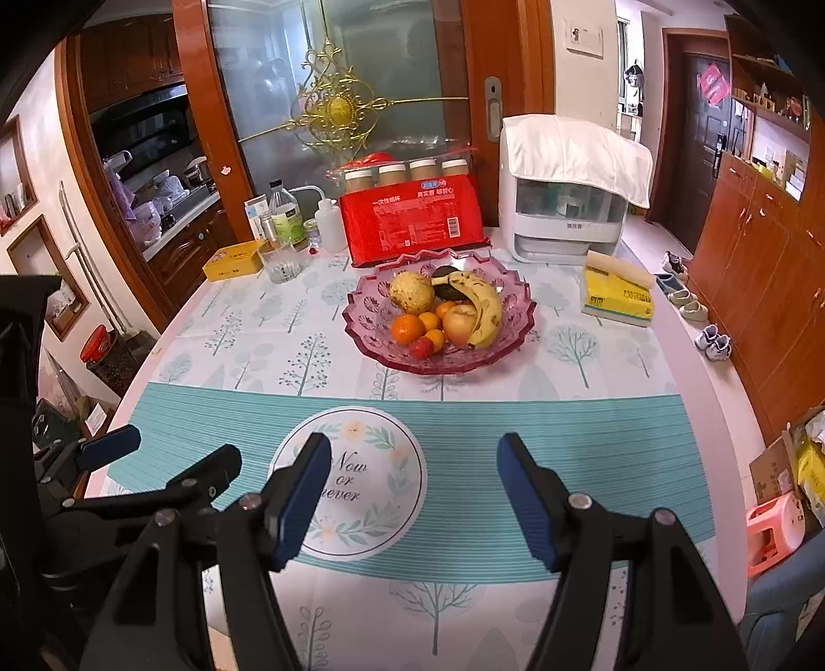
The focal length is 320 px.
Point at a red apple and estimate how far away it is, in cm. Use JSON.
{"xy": [459, 320], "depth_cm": 42.4}
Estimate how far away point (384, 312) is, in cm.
50.2
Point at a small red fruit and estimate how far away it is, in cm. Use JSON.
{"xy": [422, 348], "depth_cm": 42.3}
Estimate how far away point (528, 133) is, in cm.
41.0
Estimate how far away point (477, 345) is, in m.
0.382
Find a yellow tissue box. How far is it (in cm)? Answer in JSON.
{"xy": [608, 297], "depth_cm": 44.9}
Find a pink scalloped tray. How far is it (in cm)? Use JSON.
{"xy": [370, 313], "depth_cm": 48.5}
